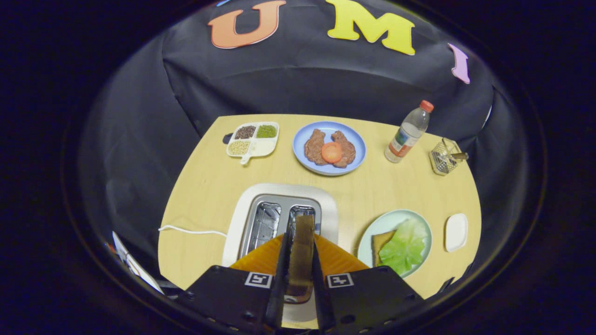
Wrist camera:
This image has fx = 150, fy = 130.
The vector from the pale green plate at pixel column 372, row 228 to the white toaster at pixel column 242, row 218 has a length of 26.0 cm.
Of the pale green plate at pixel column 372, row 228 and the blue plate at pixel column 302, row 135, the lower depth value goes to the pale green plate.
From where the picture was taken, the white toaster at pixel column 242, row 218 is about 15.3 cm away.
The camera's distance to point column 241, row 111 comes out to 62.3 cm.
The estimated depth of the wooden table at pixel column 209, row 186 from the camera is 35.4 cm.
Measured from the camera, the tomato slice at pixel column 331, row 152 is 38.7 cm away.
